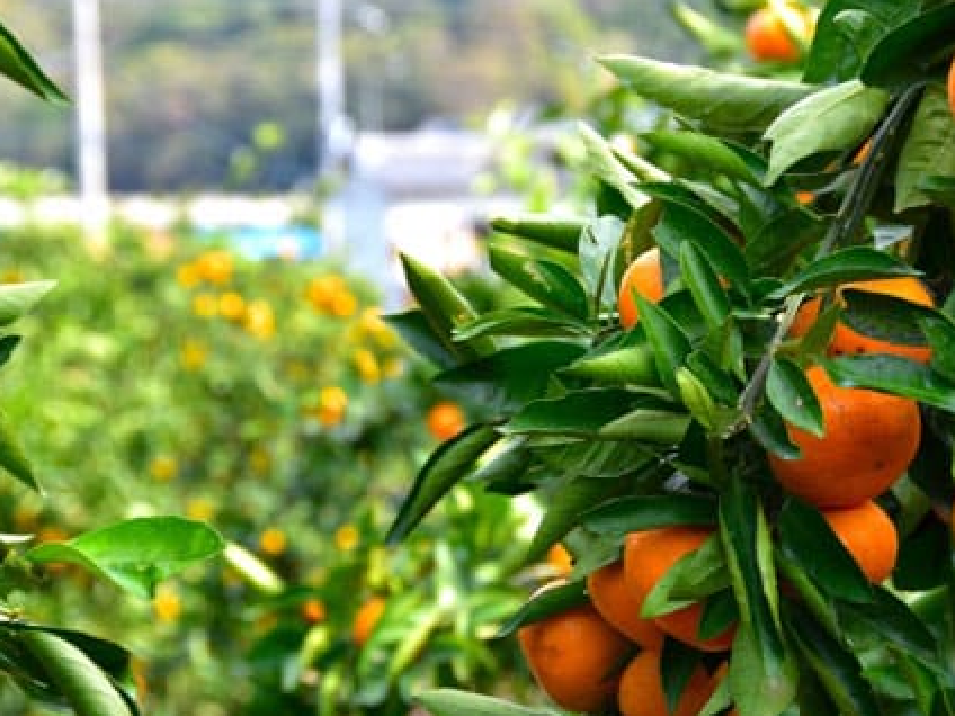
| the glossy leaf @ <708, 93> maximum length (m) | 0.1 |
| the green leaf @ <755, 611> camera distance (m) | 1.1 |
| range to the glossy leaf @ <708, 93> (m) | 1.3 |
